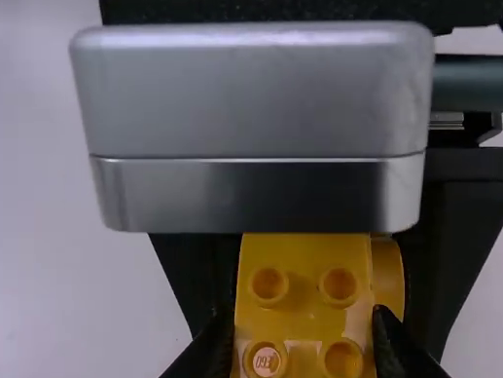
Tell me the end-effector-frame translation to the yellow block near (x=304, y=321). 0.0 centimetres to the right, 1.0 centimetres up, 0.8 centimetres back
